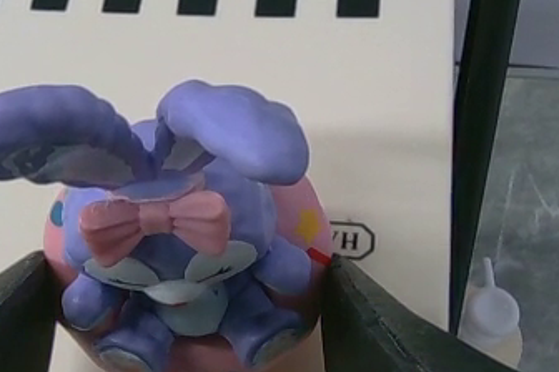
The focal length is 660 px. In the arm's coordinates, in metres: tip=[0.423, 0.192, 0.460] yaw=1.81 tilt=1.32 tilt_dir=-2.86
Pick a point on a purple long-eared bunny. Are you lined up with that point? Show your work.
Purple long-eared bunny: at (173, 241)
Going straight down, the gripper lands at: (187, 270)
Offset right in the image ≈ 0.005 m (measured in the arm's xy plane; from this camera angle, the point appears left of the landing spot)
Offset up in the image ≈ -0.007 m (measured in the arm's xy plane; from this camera angle, the point appears above the landing spot)
Image right, in the arm's axes = (cos(yaw), sin(yaw)) = (cos(1.81), sin(1.81)) = (-0.237, 0.972)
Image up, in the arm's axes = (-sin(yaw), cos(yaw)) = (-0.972, -0.237)
Move = offset right × image right + offset up × image up = 0.005 × (-0.237, 0.972) + (-0.007) × (-0.972, -0.237) = (0.006, 0.007) m
New position = tip + move = (0.423, 0.192) + (0.006, 0.007) = (0.429, 0.199) m
Length of the move = √(0.006² + 0.007²) = 0.009 m
Lined up (within 0.02 m)? 0.009 < 0.02, so yes
